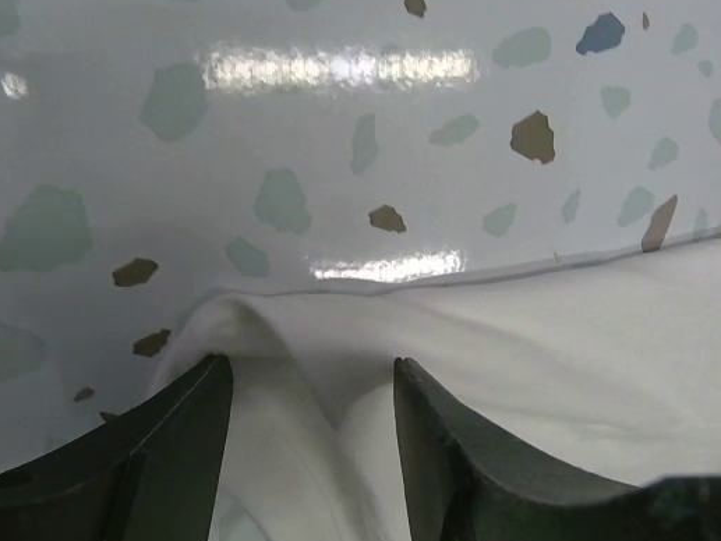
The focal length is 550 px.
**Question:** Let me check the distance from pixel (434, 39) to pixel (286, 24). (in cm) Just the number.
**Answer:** 4.3

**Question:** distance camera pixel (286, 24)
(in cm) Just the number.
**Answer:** 13.4

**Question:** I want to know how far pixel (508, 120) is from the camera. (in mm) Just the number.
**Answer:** 169

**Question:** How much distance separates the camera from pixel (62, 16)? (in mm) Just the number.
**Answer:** 114

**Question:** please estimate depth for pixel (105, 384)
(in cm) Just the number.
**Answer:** 14.1

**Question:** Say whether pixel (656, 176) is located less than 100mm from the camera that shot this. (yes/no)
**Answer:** no

